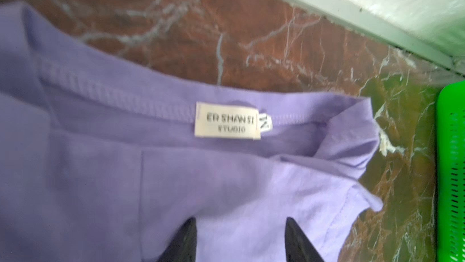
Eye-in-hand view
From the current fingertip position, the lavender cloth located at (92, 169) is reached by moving 60 mm left, 36 mm up and 1 mm forward.
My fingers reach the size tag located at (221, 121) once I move 9 mm left, 39 mm up and 33 mm forward.
